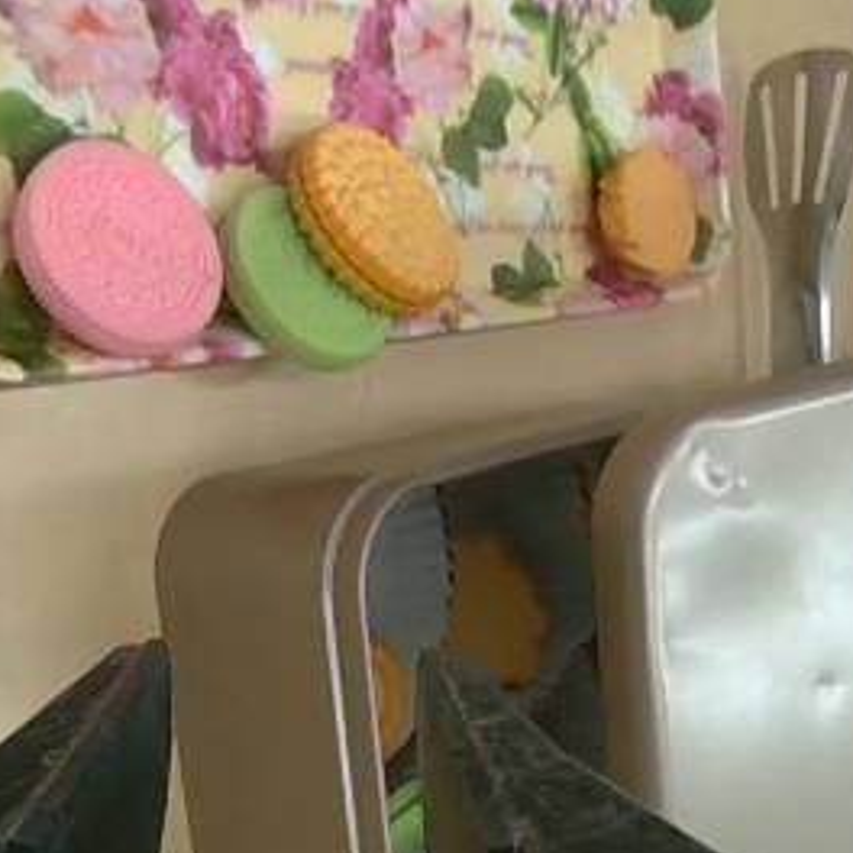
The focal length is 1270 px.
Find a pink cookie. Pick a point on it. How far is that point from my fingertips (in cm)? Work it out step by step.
Where the fingertips would meet: at (292, 670), depth ≈ 14.9 cm
Pink cookie: at (121, 256), depth ≈ 24.6 cm
Ahead = object depth - fingertip depth = 24.6 - 14.9 = 9.7 cm
Right of the fingertips ≈ -3.7 cm
Down from the fingertips ≈ -7.0 cm
Straight-line distance = sqrt(ahead^2 + right^2 + down^2) = sqrt(9.7^2 + (-3.7)^2 + (-7.0)^2) = 12.5 cm
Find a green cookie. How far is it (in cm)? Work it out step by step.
Location: (292, 302)
Edge pixels: (229, 213), (352, 363)
Span in the image = sqrt((352 - 229)^2 + (363 - 213)^2) = 194 px
Physical span ≈ 4.1 cm
Depth = focal length * physical span / span in the image = 1270 * 4.1 / 194 = 26.8 cm
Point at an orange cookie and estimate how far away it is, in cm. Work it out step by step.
Location: (644, 192)
Edge pixels: (647, 147), (647, 276)
Span in the image = 276 - 147 = 129 px
Physical span ≈ 4.0 cm
Depth = focal length * physical span / span in the image = 1270 * 4.0 / 129 = 39.4 cm
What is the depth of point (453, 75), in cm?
33.4
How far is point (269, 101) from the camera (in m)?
0.289
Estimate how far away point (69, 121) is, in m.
0.253
